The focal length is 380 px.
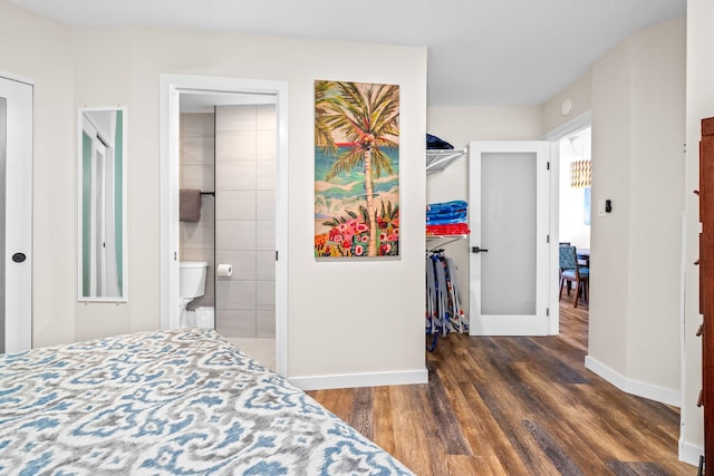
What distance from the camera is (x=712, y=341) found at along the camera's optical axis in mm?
1460

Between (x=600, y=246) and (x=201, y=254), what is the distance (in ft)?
12.2

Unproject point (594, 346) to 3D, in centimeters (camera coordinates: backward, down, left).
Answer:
(-305, 88, -192)

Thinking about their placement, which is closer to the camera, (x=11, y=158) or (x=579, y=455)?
(x=579, y=455)

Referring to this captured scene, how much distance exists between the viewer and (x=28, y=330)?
2408 mm

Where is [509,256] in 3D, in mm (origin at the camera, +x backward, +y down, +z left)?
(-4125, 207, -1666)

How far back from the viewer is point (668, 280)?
2.49m

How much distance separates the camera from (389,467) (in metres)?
0.69

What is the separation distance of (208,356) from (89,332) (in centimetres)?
183

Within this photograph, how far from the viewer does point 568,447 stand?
1939 millimetres

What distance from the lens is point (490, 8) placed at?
2.30m

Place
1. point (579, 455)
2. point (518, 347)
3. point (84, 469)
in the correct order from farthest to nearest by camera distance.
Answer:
point (518, 347)
point (579, 455)
point (84, 469)

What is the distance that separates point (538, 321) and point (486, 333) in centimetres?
56

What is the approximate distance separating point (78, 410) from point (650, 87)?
3.42 meters

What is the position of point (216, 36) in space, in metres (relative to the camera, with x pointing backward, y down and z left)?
(-2.56, -1.37, 0.95)

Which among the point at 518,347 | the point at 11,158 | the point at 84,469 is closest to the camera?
the point at 84,469

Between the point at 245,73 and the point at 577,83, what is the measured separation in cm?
292

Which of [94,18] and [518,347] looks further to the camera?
[518,347]

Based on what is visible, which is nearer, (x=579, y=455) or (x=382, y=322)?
(x=579, y=455)

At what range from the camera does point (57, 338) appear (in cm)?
249

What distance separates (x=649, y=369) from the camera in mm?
2559

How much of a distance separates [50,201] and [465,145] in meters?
3.73

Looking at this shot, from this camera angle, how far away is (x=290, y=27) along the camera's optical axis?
8.15 ft
